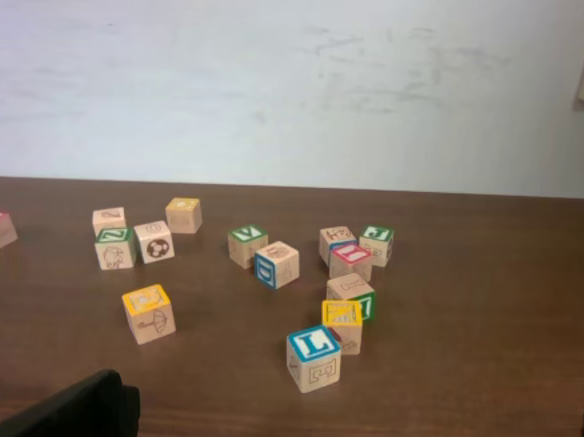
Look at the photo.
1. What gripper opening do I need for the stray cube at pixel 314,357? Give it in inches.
Roughly 1.5 in.
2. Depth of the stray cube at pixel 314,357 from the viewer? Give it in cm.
Close to 29.3 cm.
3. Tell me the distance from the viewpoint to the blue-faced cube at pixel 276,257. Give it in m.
Close to 0.401 m.
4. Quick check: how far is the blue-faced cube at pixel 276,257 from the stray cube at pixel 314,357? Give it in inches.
They're about 5.2 in apart.
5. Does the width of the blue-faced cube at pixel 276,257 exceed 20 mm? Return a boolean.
True
